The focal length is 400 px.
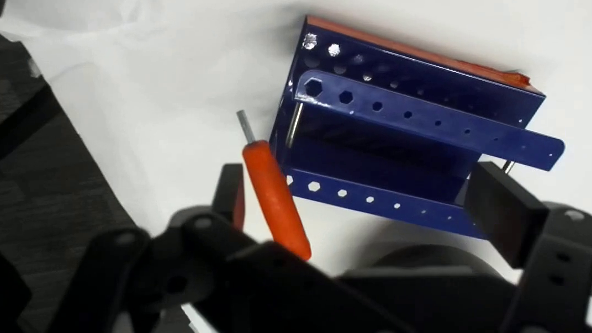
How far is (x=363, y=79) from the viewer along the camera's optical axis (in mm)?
305

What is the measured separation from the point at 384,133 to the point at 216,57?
6.09 inches

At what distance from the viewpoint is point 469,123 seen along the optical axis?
0.910 feet

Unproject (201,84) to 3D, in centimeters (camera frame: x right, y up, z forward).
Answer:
(-7.9, 6.9, 33.4)

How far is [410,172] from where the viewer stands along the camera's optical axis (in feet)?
1.159

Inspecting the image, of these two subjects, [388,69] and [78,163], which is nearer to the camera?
[388,69]

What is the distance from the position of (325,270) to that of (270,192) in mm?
256

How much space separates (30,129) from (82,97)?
1.318m

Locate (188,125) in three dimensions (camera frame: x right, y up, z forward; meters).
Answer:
(-0.094, 0.036, 0.352)

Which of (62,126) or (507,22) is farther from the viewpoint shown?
(62,126)

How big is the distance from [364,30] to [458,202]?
15.8 centimetres

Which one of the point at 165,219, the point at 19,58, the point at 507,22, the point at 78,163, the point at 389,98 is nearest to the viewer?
the point at 389,98

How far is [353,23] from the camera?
12.37 inches

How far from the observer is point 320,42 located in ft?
0.950

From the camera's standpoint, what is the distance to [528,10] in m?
0.311

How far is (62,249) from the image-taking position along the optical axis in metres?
1.703

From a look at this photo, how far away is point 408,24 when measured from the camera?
314mm

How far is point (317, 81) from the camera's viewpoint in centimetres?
26.9

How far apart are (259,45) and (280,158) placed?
0.092 metres

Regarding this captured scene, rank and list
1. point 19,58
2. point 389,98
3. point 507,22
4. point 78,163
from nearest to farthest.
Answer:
point 389,98, point 507,22, point 19,58, point 78,163

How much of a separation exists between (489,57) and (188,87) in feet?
0.815

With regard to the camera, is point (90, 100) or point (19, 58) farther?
point (19, 58)

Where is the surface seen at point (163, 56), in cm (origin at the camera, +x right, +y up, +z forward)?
(-10.5, 8.7, 31.9)
